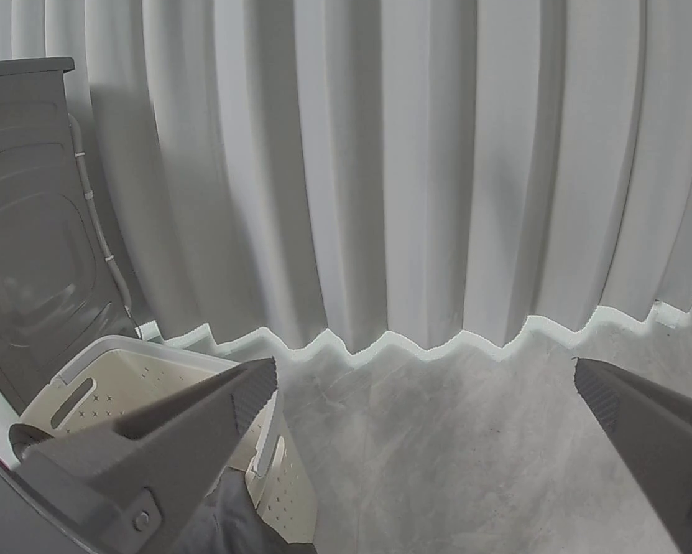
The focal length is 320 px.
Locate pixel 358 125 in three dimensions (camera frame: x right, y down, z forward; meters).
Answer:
(0.018, -0.311, 0.625)

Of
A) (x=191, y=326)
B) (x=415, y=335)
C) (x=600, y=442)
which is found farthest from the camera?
(x=191, y=326)

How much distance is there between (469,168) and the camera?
2.148ft

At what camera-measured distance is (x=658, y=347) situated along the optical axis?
2.258ft

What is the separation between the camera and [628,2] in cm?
33.6

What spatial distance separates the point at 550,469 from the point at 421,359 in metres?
0.432

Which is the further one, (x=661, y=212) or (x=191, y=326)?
(x=191, y=326)

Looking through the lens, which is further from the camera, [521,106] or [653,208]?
[653,208]

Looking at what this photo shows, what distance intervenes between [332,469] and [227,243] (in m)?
0.596

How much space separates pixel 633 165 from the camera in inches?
22.75

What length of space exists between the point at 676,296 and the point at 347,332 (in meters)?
1.036

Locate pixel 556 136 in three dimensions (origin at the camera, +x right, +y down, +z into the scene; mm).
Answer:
(469, -305, 578)

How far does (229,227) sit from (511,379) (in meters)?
0.833

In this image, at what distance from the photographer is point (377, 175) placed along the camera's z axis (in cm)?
70.6

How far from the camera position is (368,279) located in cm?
82.1

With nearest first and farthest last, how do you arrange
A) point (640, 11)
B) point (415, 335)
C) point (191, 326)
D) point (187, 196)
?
1. point (640, 11)
2. point (187, 196)
3. point (415, 335)
4. point (191, 326)

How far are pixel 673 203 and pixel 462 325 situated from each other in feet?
2.236

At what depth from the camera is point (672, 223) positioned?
22.65 inches

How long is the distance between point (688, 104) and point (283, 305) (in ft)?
3.804

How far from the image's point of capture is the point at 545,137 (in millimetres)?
553

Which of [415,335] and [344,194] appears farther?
[415,335]

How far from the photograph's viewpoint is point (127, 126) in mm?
719

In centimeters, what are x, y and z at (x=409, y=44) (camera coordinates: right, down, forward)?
(10.9, -45.2, 51.9)
